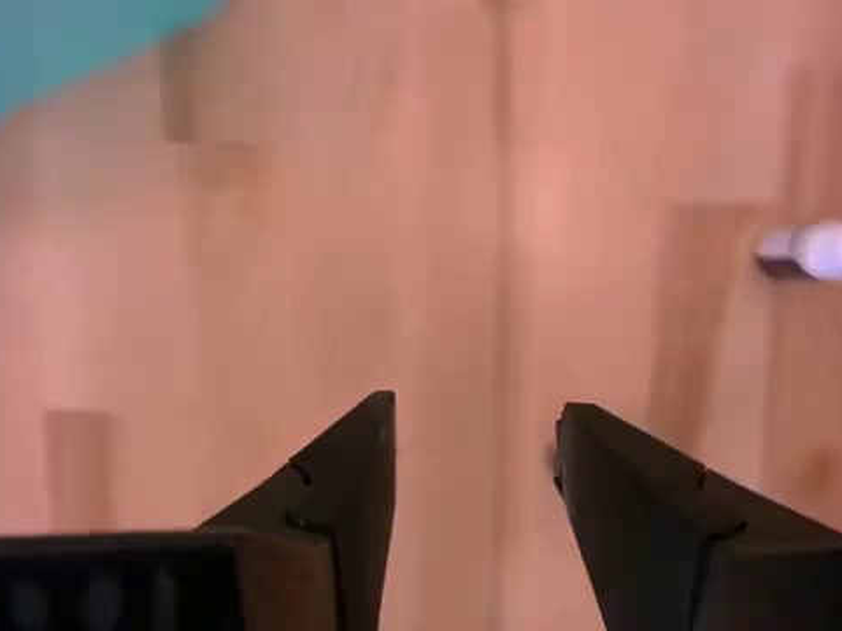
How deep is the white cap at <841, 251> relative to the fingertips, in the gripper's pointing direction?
0.069 m in the pointing direction.
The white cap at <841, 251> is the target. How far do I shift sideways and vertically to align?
Go 0.112 m right and 0.018 m up.
